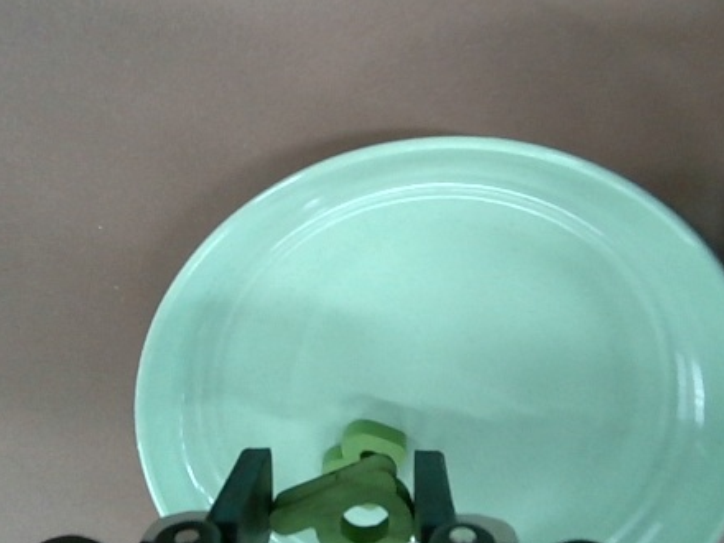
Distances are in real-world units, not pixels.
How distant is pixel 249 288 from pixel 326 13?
0.09m

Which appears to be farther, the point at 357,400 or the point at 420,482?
the point at 357,400

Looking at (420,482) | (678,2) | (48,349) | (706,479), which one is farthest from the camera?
(48,349)

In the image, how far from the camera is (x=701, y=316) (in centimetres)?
18.9

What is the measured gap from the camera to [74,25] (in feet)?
0.63

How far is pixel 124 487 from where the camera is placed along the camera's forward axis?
0.25 meters

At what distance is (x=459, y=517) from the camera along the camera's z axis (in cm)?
13.1

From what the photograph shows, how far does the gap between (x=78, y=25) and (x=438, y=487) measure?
166 millimetres

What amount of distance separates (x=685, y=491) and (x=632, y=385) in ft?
0.13

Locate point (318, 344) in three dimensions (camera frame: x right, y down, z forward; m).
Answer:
(-0.015, 0.025, 0.218)

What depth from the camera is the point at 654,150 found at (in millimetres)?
194

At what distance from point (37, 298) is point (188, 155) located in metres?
0.08

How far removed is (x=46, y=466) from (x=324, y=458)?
0.11 m

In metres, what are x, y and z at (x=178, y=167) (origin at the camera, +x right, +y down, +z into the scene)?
(-0.058, -0.033, 0.204)

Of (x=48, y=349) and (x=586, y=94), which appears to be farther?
(x=48, y=349)

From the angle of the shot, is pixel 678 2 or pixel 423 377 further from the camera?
pixel 423 377

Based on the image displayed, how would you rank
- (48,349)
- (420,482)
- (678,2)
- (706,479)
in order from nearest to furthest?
(420,482) → (678,2) → (706,479) → (48,349)

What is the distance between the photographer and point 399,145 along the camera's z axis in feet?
0.56

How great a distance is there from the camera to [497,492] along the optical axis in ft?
0.77

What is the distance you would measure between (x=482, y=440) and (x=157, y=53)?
167 millimetres

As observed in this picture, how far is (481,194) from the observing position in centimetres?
19.1

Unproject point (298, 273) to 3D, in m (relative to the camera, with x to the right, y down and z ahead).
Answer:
(-0.020, 0.001, 0.208)

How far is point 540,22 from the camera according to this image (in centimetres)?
18.4
